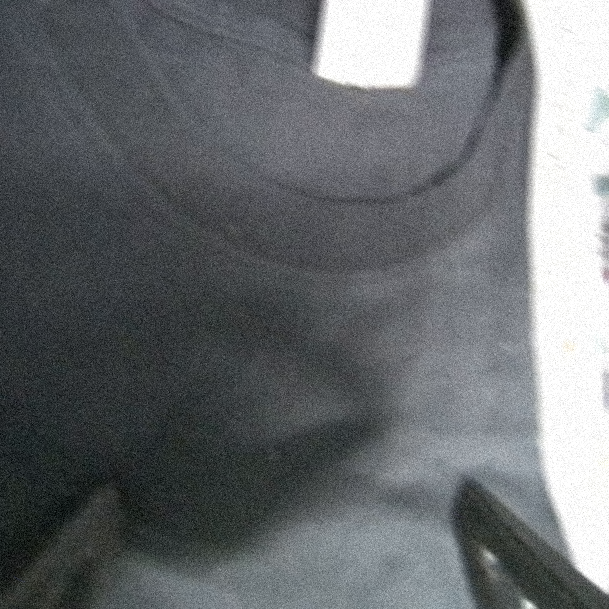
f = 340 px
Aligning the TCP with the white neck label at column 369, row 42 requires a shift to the right.
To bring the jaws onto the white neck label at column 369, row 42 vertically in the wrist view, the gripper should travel 107 millimeters up.
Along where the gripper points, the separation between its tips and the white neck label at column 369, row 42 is 58 millimeters.
